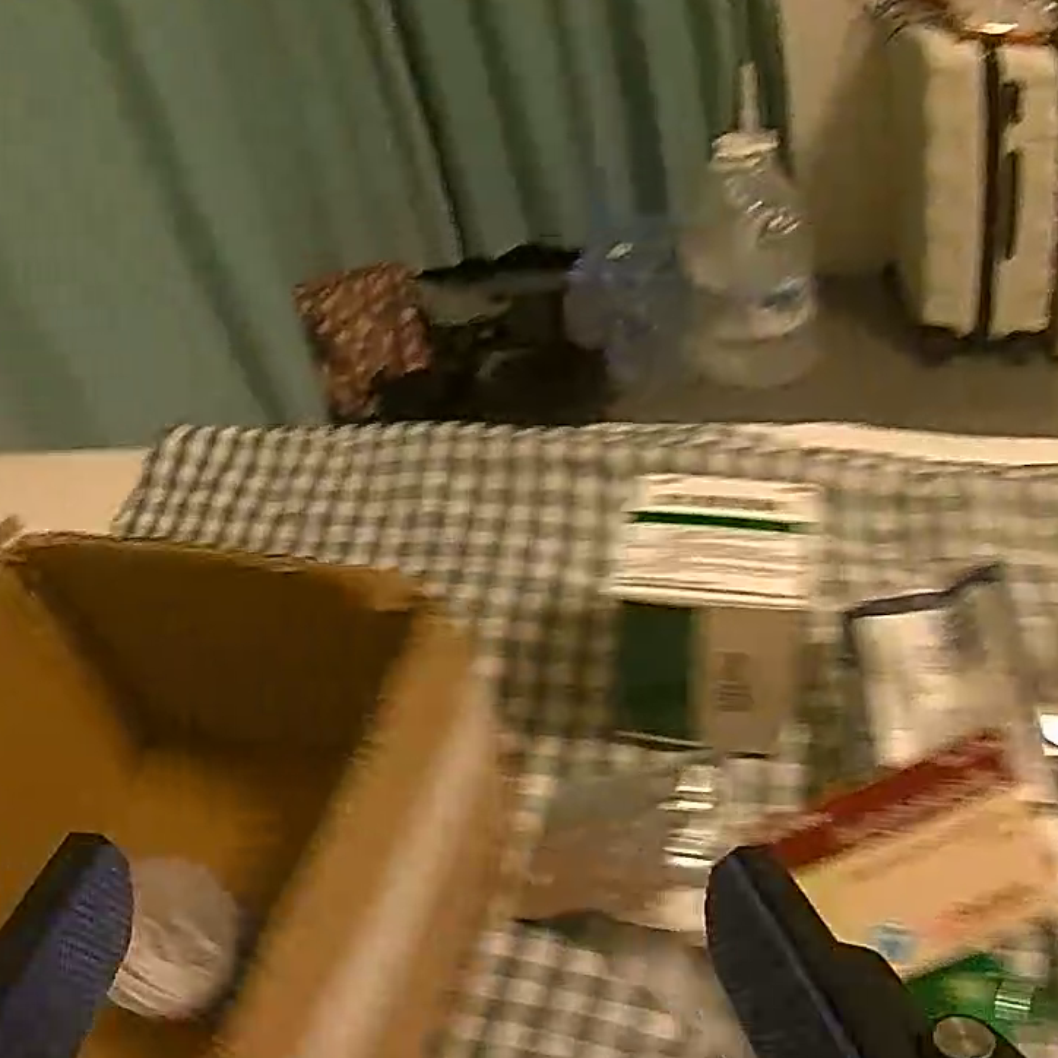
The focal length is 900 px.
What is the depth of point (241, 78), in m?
1.44
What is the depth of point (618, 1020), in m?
0.32
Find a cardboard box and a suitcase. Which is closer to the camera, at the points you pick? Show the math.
Cardboard box: at (710, 575), depth ≈ 32.9 cm
Suitcase: at (978, 107), depth ≈ 113.5 cm
Compare the depths: 32.9 < 113.5
Closer: cardboard box
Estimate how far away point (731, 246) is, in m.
1.38
